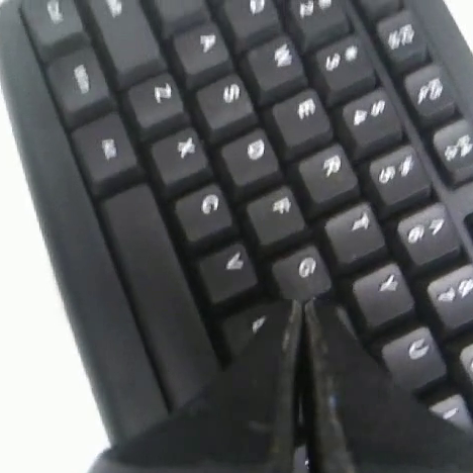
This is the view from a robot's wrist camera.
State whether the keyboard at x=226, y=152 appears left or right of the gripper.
My answer: left.
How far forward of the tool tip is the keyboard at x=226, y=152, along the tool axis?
About 5 centimetres along the axis.
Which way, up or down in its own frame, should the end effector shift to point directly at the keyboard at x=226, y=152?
It's up.
